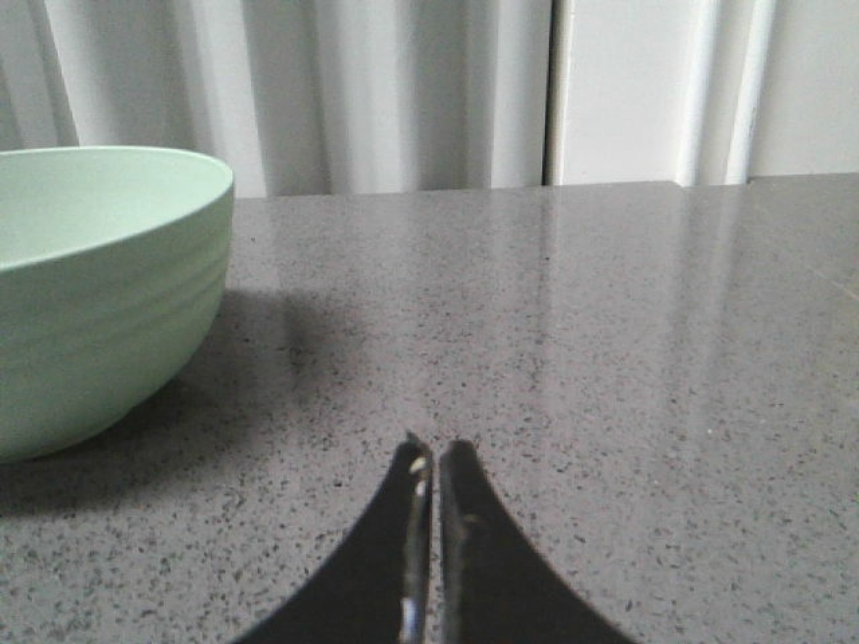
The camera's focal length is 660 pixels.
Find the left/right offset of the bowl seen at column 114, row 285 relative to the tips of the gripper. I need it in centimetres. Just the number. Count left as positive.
10.3
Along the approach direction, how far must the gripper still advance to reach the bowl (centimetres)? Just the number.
10.8
